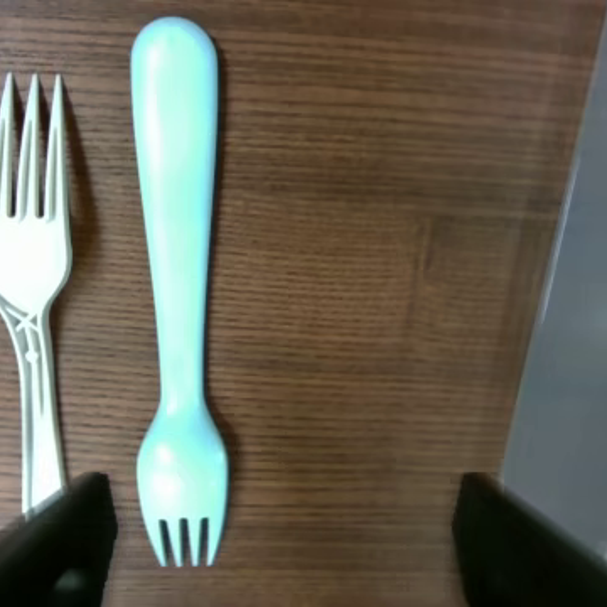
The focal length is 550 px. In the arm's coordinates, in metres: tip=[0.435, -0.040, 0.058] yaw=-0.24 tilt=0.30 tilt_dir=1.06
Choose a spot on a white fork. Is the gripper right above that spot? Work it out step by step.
White fork: at (12, 230)
Going straight down, the gripper lands at: (266, 379)
Offset right in the picture: about -0.067 m
Offset up in the picture: about 0.044 m
Picture right, in the arm's axes = (cos(yaw), sin(yaw)) = (cos(-0.24), sin(-0.24)) = (0.971, -0.238)
Picture up, in the arm's axes = (-sin(yaw), cos(yaw)) = (0.238, 0.971)
Move = offset right * picture right + offset up * picture up = -0.067 * (0.971, -0.238) + 0.044 * (0.238, 0.971) = (-0.055, 0.059) m
Goal = tip + move = (0.435, -0.040) + (-0.055, 0.059) = (0.380, 0.019) m
Distance to move = sqrt((-0.055)^2 + 0.059^2) = 0.081 m
Lined up (within 0.02 m)? 0.081 >= 0.02, so no
